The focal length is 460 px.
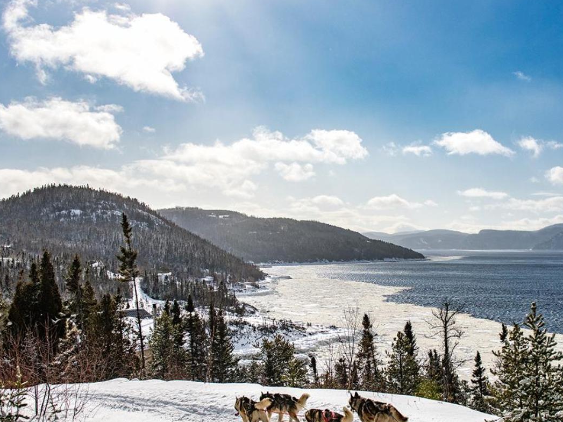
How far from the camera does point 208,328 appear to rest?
240 feet

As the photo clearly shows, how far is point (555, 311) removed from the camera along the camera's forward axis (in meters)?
70.0

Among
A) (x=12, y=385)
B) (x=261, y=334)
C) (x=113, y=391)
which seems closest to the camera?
(x=12, y=385)

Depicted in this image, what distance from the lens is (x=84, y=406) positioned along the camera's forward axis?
1233cm

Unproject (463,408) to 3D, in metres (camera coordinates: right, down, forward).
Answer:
(4.71, 5.15, 11.08)

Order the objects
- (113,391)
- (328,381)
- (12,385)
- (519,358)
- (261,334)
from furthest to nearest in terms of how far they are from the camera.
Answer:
1. (261,334)
2. (328,381)
3. (519,358)
4. (113,391)
5. (12,385)

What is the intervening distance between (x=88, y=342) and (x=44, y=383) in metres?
20.6

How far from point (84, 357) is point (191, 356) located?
28.2m

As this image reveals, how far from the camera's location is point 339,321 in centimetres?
7660

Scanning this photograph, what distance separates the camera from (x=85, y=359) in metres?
17.1

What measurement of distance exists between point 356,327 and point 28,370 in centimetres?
5698

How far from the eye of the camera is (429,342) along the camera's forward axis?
5451cm

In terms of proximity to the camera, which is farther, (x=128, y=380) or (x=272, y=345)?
(x=272, y=345)

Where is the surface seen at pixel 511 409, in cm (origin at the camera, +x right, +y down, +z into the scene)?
(825, 716, 1508)

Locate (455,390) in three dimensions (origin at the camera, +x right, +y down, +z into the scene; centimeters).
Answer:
(1368, 1414, 3370)

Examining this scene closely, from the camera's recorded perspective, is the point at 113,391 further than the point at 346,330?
No

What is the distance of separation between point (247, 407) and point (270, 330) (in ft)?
208

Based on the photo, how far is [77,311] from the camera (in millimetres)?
43565

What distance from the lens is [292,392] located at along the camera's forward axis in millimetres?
13763

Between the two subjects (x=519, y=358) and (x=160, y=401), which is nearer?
(x=160, y=401)

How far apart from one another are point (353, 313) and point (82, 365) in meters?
56.1

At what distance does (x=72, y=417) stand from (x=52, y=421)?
1.29 feet

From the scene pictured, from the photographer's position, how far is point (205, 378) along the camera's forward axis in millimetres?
42776
